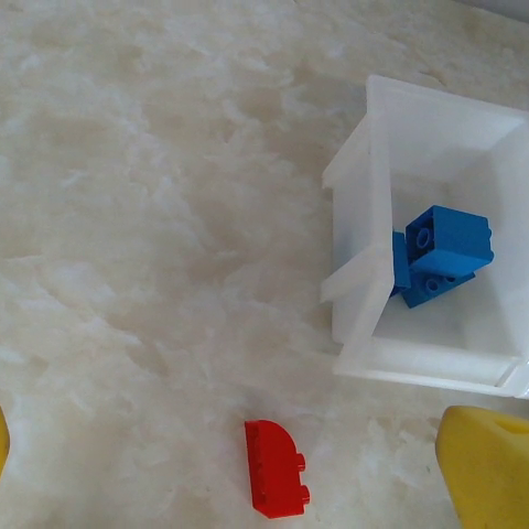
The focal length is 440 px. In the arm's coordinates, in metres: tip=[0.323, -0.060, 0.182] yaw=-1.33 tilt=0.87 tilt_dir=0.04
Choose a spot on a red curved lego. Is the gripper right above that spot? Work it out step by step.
Red curved lego: pixel (276, 465)
Where the gripper would land: (154, 438)
Error right in the image ≈ 0.061 m
Error up in the image ≈ -0.013 m
Image right, in the arm's axes = (cos(yaw), sin(yaw)) = (cos(-1.33), sin(-1.33)) = (0.238, -0.971)
Image up, in the arm's axes = (-sin(yaw), cos(yaw)) = (0.971, 0.238)
Move = error right * image right + error up * image up = 0.061 * (0.238, -0.971) + (-0.013) * (0.971, 0.238) = (0.002, -0.062) m
New position = tip + move = (0.323, -0.060) + (0.002, -0.062) = (0.325, -0.122) m
Distance to move = sqrt(0.002^2 + (-0.062)^2) = 0.062 m
Lined up (within 0.02 m)? 0.062 >= 0.02, so no
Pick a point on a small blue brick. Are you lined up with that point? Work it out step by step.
Small blue brick: pixel (447, 239)
Where the gripper would land: (154, 438)
Error right in the image ≈ 0.165 m
Error up in the image ≈ 0.113 m
Image right, in the arm's axes = (cos(yaw), sin(yaw)) = (cos(-1.33), sin(-1.33)) = (0.238, -0.971)
Image up, in the arm's axes = (-sin(yaw), cos(yaw)) = (0.971, 0.238)
Move = error right * image right + error up * image up = 0.165 * (0.238, -0.971) + 0.113 * (0.971, 0.238) = (0.149, -0.133) m
New position = tip + move = (0.323, -0.060) + (0.149, -0.133) = (0.472, -0.193) m
Distance to move = sqrt(0.149^2 + (-0.133)^2) = 0.200 m
Lined up (within 0.02 m)? 0.200 >= 0.02, so no
